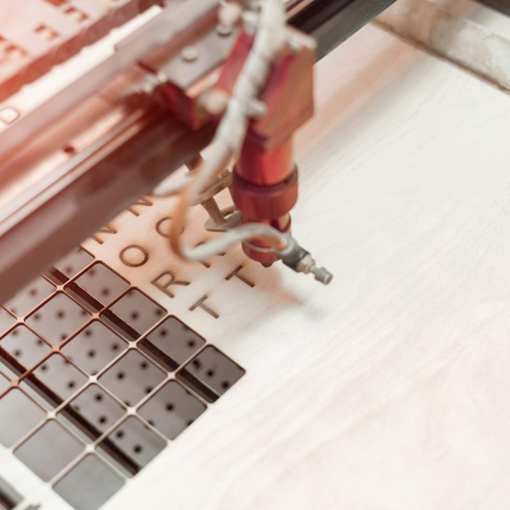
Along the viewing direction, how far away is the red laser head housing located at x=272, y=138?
60.2 centimeters
